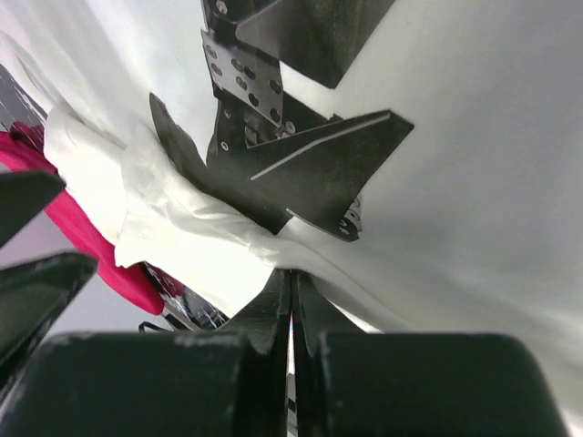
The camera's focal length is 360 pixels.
Prompt: In the actual world, the surface at column 198, row 279 is how far from the surface at column 74, row 78, in centimeters?
Response: 13.9 cm.

Prompt: How much greater is the camera distance to the surface at column 147, row 57 than to the white shirt located at column 474, row 137, in centimeters?
Response: 5.7 cm.

Prompt: The surface at column 181, row 324 is further than the surface at column 548, row 368 by how much, in centimeters?
Response: 44.3 cm.

